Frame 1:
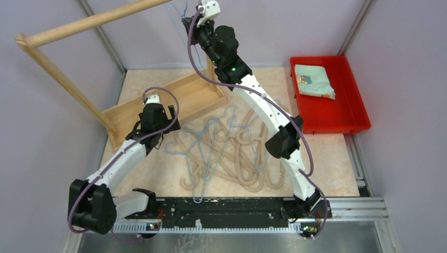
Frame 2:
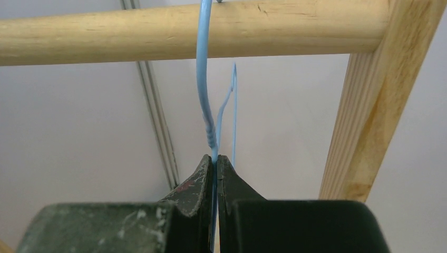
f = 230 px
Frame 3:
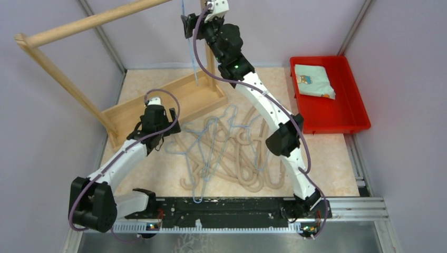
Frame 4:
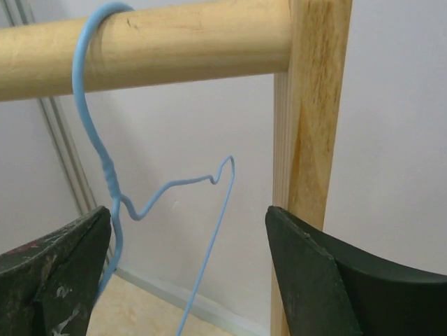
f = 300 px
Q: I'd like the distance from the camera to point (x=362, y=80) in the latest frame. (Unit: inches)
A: Point (x=362, y=80) in the latest frame sits about 13.2 inches away.
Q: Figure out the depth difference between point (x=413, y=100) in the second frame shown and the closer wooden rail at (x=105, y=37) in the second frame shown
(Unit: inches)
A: Around 7.5 inches deeper.
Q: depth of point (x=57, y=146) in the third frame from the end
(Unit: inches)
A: Around 19.7 inches.
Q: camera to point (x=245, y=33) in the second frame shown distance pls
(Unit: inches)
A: About 4.4 inches from the camera.
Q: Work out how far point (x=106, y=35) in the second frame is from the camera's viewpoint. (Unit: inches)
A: It's 4.8 inches away.
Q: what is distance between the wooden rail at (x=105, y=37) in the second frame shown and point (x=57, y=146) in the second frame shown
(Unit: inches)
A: 19.5 inches or so.
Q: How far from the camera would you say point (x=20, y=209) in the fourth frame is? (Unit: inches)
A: I'd estimate 22.0 inches.
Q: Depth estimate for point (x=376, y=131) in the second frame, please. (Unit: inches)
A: About 4.9 inches from the camera.
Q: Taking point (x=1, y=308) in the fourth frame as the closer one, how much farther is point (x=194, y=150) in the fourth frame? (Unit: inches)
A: Approximately 16.7 inches.
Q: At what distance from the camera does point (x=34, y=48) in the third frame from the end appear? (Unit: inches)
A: Close to 5.2 inches.
